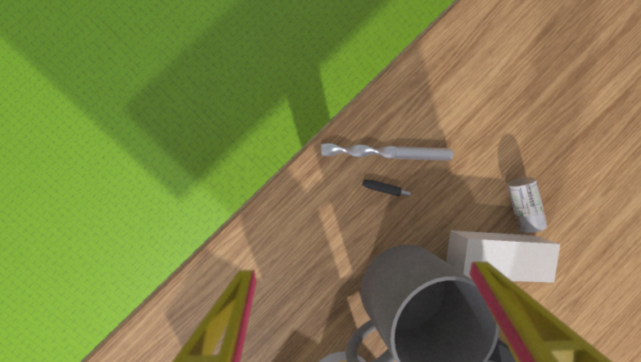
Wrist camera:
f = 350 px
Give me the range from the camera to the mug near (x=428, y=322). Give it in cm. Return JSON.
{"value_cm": 36.1}
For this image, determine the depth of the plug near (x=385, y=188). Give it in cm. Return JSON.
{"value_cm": 33.6}
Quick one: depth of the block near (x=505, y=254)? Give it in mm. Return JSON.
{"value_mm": 337}
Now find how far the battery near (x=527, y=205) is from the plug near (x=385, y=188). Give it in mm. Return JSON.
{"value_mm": 142}
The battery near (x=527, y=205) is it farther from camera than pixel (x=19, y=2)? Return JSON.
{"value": false}
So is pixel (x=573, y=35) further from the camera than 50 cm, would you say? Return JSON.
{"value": false}
